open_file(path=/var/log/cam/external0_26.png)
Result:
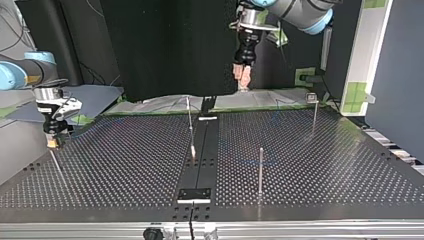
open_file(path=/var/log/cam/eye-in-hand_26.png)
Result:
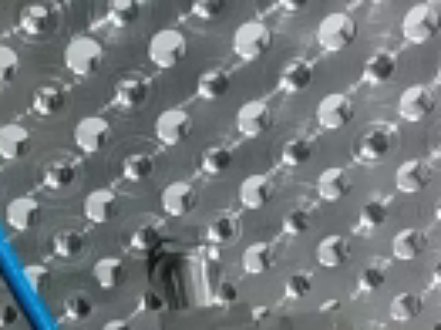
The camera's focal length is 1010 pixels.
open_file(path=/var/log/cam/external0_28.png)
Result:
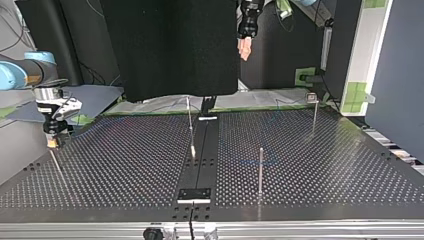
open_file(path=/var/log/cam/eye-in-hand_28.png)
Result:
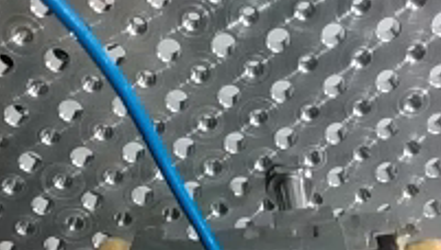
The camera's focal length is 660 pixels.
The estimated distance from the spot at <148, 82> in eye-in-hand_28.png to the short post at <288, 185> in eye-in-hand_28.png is 6.9 cm.
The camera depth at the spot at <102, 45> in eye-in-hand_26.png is 24.1 cm.
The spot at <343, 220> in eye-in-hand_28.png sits 27.7 cm from the camera.
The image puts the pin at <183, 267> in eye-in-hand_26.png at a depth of 26.3 cm.
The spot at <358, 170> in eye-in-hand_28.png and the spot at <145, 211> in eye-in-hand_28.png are 8.9 cm apart.
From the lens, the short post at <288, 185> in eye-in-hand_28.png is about 26.3 cm away.
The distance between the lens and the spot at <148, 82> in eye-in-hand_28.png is 25.0 cm.
